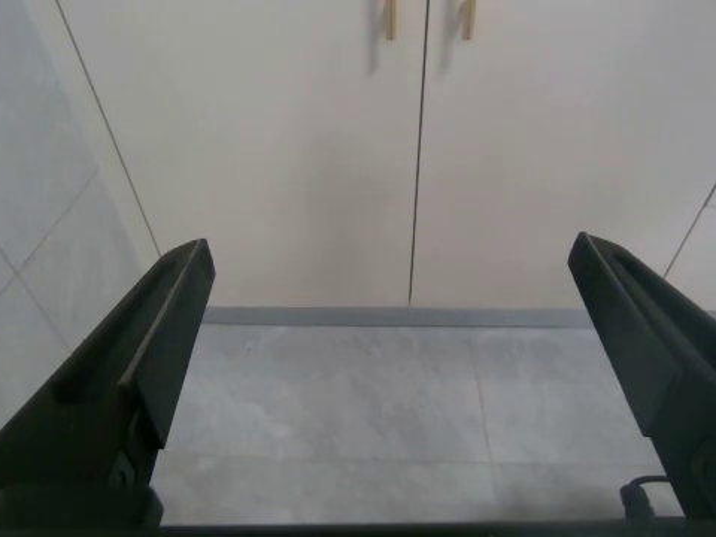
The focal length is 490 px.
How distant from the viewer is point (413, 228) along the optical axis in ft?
2.46

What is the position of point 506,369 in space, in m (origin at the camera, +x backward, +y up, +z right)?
(-0.915, -0.189, 0.278)

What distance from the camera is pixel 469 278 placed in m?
0.83

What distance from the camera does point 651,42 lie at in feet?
1.79

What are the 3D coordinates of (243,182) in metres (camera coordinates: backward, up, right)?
(-0.687, 0.121, -0.161)

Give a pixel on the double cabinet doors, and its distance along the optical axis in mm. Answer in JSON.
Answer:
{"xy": [421, 134], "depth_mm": 633}

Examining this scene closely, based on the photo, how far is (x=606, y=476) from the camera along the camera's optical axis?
0.77m

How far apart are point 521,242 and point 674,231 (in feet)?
0.75

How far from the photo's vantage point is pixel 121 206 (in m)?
0.72

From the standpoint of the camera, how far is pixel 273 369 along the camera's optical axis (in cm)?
94.2

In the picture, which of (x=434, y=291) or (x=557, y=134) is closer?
(x=557, y=134)

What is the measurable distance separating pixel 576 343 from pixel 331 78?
0.70m

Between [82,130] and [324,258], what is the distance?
38.0cm

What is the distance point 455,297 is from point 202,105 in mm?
513

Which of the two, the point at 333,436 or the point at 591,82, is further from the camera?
the point at 333,436

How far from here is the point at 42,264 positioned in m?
0.56

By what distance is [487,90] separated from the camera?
0.59 m

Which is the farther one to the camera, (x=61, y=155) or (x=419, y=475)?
(x=419, y=475)
